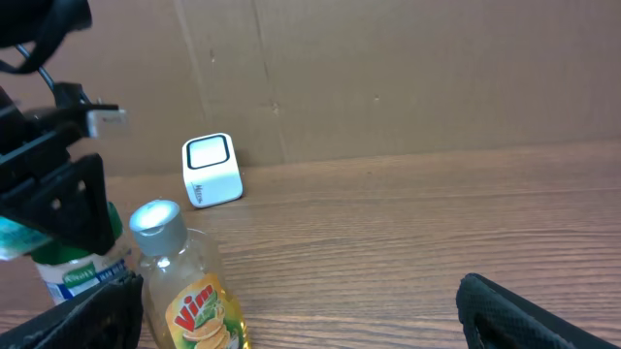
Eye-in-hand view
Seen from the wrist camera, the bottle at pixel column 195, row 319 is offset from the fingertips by 3in left.
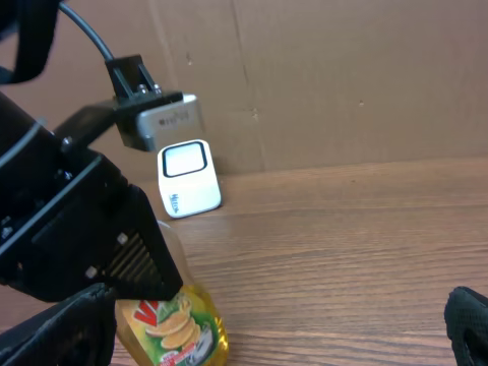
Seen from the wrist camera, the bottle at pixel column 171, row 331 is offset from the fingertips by 3in left.
